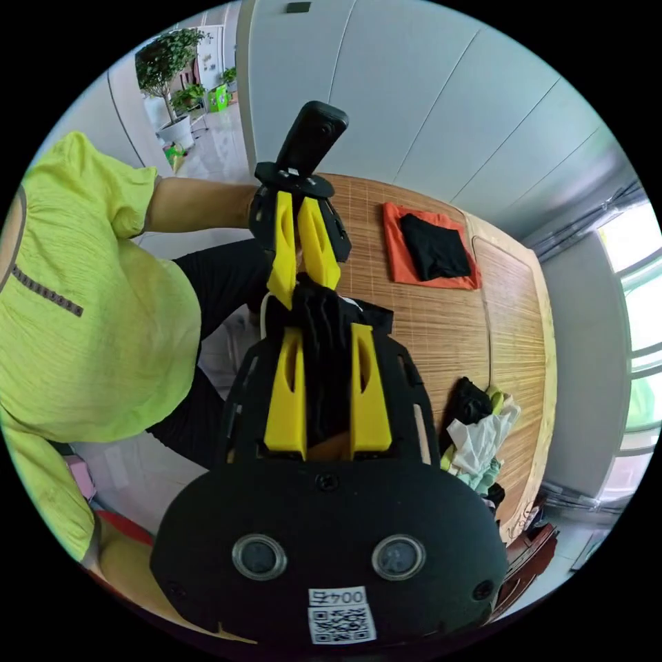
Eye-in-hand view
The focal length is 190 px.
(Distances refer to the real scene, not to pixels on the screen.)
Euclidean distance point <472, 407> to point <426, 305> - 0.398 m
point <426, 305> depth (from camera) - 0.624 m
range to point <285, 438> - 0.060 m
